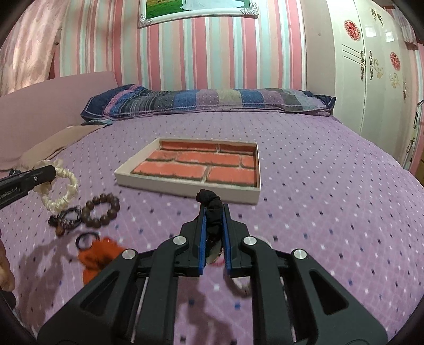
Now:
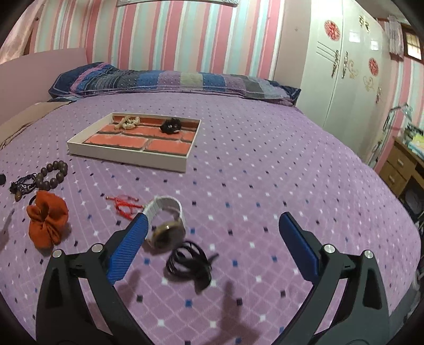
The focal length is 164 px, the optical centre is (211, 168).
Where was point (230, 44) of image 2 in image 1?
[259, 57]
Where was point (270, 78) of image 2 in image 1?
[303, 88]
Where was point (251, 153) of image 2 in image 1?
[311, 176]
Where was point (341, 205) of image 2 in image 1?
[394, 219]
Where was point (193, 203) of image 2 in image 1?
[275, 238]
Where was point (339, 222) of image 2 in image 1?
[394, 237]
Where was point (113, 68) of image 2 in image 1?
[146, 90]
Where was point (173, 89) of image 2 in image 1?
[213, 108]
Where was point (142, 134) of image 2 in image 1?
[198, 161]
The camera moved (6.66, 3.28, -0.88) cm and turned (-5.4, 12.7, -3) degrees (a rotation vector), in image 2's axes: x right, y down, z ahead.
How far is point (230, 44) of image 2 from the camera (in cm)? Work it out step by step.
In image 1: (259, 57)
Lens distortion: too large to triangulate
Estimated depth ≈ 137.0 cm
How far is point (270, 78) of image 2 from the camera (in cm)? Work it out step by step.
In image 1: (303, 88)
Lens distortion: too large to triangulate
Estimated depth ≈ 160.1 cm
